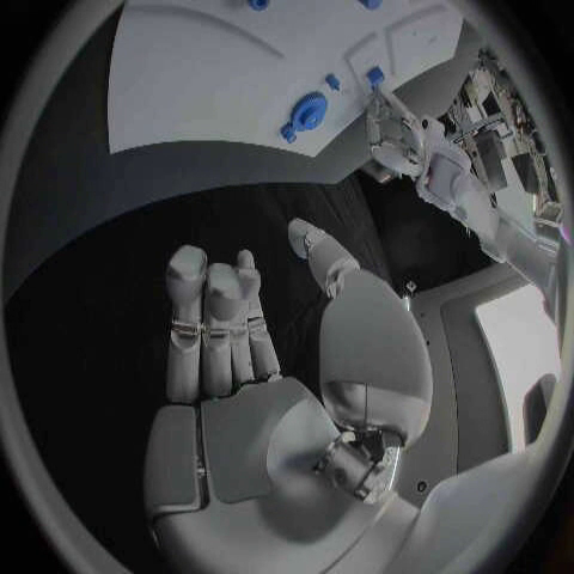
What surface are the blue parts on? They are on a flat white board or tabletop with faint grey curved lines.
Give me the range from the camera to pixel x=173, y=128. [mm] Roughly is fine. 110 mm
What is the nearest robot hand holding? nothing
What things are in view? A large grey robot hand, another robotic hand and arm, a white board, and several blue parts including a ridged round one.
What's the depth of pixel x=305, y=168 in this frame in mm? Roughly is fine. 389 mm
